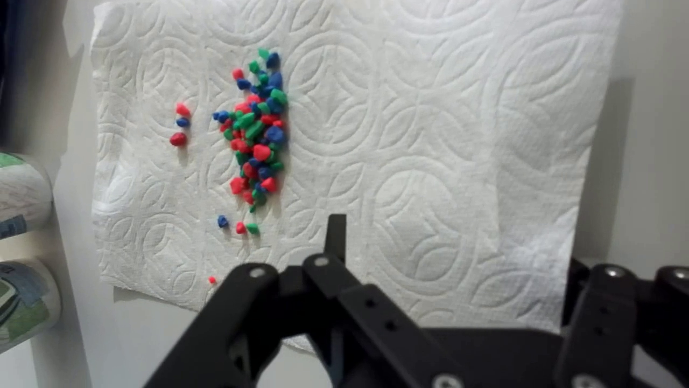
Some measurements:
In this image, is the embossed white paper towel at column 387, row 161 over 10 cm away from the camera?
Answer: yep
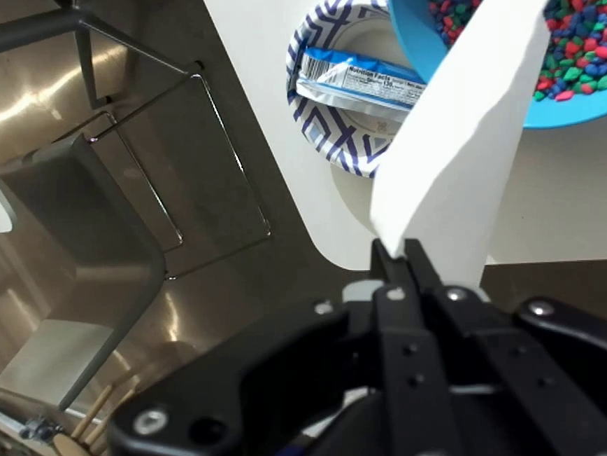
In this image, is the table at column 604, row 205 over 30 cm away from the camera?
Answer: yep
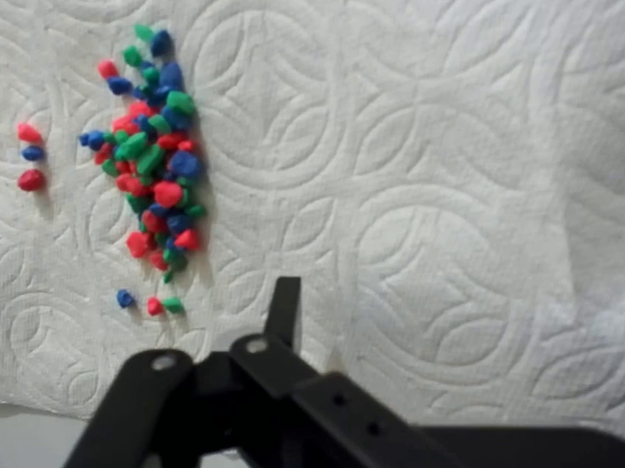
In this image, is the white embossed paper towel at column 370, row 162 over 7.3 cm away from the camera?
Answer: yep
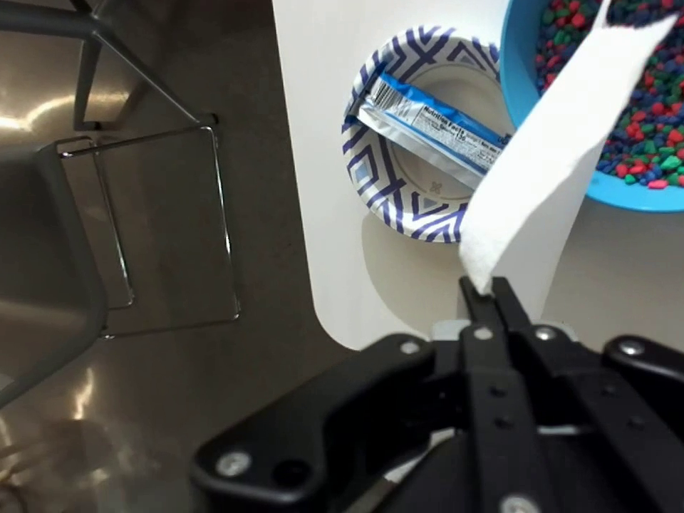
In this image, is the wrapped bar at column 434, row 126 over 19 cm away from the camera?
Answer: yep
